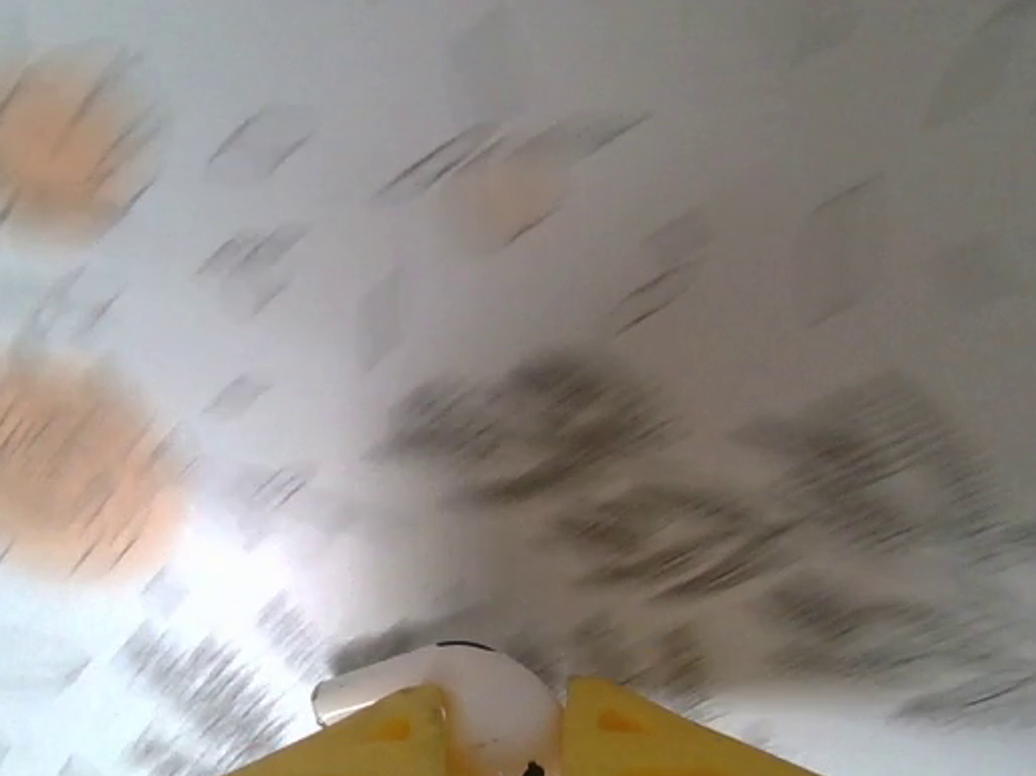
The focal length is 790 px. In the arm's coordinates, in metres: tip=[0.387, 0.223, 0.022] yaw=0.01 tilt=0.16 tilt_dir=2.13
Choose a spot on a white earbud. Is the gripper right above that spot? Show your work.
White earbud: at (504, 714)
Going straight down, the gripper lands at: (499, 726)
Error right in the picture ≈ 0.000 m
Error up in the picture ≈ 0.002 m
Picture right, in the arm's axes = (cos(yaw), sin(yaw)) = (cos(0.01), sin(0.01)) = (1.000, 0.010)
Picture up, in the arm's axes = (-sin(yaw), cos(yaw)) = (-0.010, 1.000)
Move = error right · picture right + error up · picture up = 0.000 · (1.000, 0.010) + 0.002 · (-0.010, 1.000) = (0.000, 0.002) m
Target = tip + move = (0.387, 0.223) + (0.000, 0.002) = (0.387, 0.225) m
Length of the move = √(0.000² + 0.002²) = 0.002 m
Lined up (within 0.02 m)? 0.002 < 0.02, so yes
